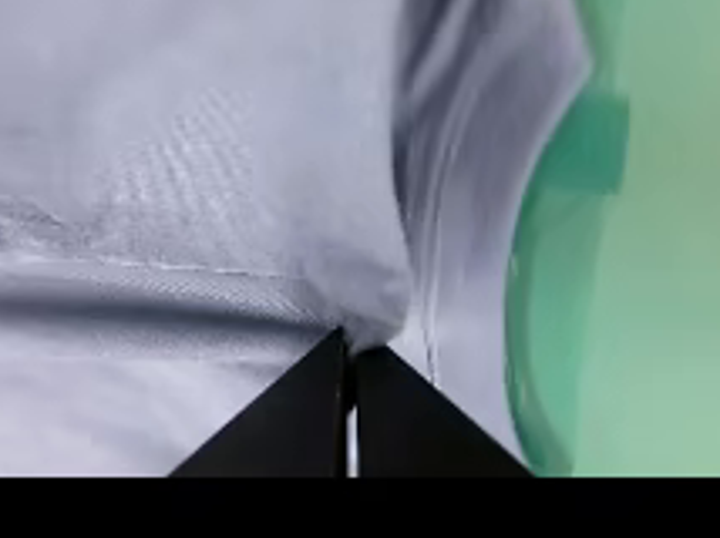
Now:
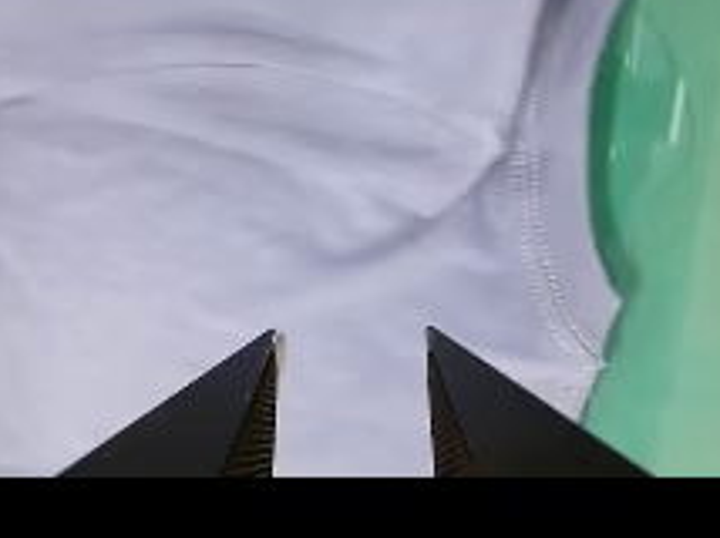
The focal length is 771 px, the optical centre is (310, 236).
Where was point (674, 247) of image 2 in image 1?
[615, 434]
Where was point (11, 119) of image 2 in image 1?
out of view
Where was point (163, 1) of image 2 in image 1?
out of view
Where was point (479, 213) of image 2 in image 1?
hidden
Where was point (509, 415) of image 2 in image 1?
on the gripper
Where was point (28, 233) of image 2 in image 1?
out of view
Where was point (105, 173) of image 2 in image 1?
out of view
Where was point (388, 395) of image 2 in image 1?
out of view
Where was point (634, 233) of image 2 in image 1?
[567, 422]
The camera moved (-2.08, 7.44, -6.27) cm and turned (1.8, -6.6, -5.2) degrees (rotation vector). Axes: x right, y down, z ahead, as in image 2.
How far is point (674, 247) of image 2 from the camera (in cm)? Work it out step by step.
Match in image 1: (615, 434)
Lens distortion: small
With the camera's turn undone = (615, 434) rotated by (-1.8, 6.6, 5.2) degrees = (704, 504)
Disparity in y = 504 − 247 = 257 px
Pixels from centre = 504 − 236 = 268 px
Depth = (focal length × move down − pixels from centre × move ahead) / disparity = (771 × 7.44 − 268 × (-6.27)) / 257 = (5736.24 − (-1680.36)) / 257 = 7416.6 / 257 = 28.9 cm
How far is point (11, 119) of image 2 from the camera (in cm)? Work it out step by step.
Match in image 1: out of view, so can't triangulate
Estimated depth ≈ 34.2 cm
